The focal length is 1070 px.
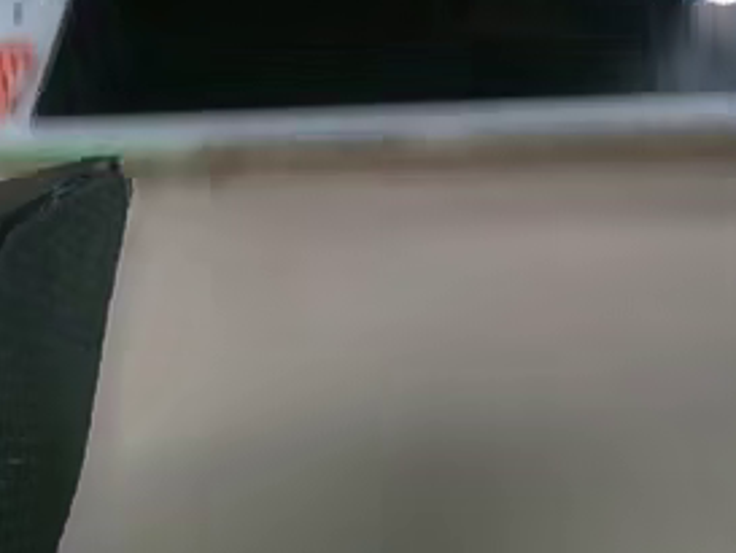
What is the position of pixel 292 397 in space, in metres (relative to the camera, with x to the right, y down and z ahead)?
(-0.007, 0.011, 0.101)

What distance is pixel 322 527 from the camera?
0.095 metres

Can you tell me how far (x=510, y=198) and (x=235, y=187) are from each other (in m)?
0.029

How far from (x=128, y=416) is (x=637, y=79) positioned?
2.37 inches

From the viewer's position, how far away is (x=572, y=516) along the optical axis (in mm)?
92

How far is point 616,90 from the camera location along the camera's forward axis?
0.106 meters

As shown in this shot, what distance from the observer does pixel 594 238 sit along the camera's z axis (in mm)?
103

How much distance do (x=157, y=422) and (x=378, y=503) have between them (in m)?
0.023

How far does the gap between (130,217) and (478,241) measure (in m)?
0.038

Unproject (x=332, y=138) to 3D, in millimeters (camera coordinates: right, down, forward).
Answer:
(-4, -15, 111)

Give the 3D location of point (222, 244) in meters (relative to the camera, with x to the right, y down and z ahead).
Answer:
(-0.015, -0.004, 0.111)

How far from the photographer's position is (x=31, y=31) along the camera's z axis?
12.7 centimetres

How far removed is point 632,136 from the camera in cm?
10.5

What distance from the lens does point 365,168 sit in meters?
0.111

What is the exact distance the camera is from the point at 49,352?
0.084 meters

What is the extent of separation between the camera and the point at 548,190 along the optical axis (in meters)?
0.106

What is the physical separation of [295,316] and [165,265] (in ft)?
0.052
